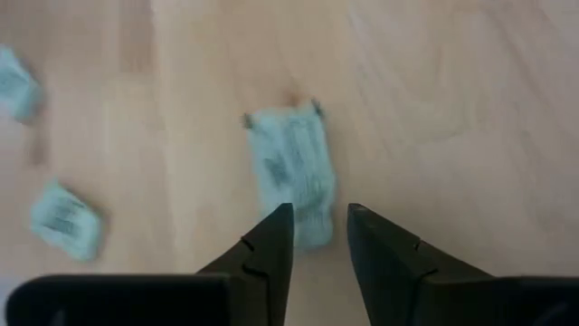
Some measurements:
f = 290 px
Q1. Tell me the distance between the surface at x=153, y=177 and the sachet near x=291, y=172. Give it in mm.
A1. 75

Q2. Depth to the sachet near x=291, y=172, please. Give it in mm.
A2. 120

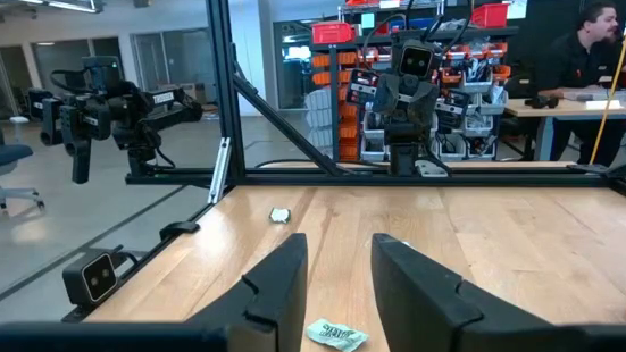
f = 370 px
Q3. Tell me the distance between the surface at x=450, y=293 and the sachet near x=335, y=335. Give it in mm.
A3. 299

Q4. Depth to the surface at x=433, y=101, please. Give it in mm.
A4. 566

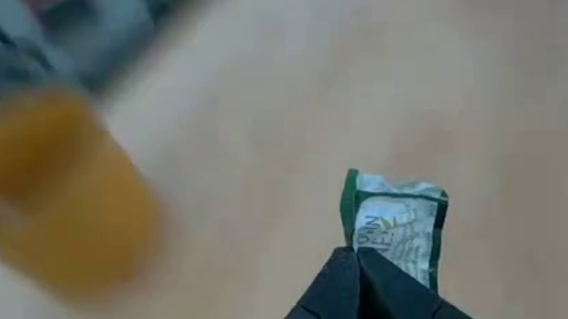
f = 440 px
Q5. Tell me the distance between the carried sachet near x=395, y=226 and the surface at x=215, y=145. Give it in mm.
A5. 264

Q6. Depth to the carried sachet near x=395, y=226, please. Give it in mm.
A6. 118

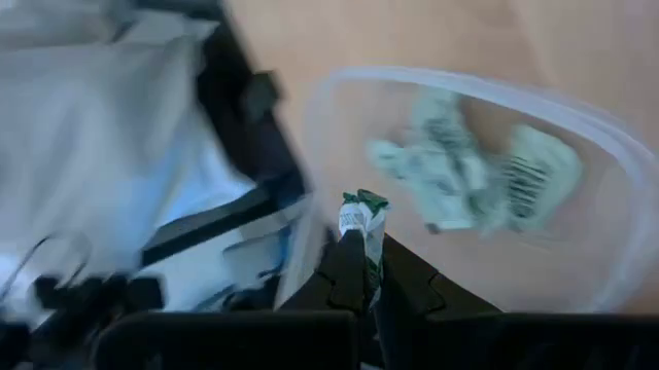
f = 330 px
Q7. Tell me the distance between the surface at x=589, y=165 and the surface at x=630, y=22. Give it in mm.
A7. 54

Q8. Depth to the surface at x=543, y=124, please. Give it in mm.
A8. 143

